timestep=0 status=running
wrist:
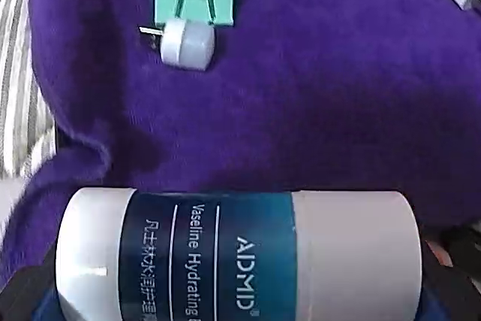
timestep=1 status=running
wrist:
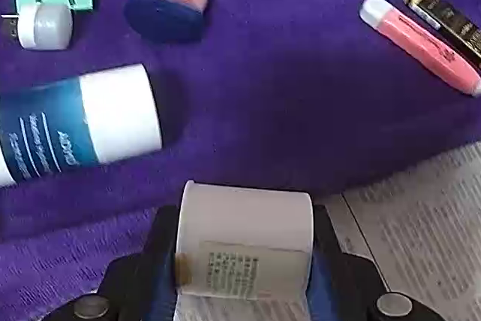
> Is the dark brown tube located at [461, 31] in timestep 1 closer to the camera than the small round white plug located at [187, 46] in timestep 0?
no
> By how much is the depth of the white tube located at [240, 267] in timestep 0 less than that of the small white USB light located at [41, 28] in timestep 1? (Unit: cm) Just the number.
10.9
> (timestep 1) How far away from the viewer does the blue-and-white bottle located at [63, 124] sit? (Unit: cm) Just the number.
15.9
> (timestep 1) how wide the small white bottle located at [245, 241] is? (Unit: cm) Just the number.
3.1
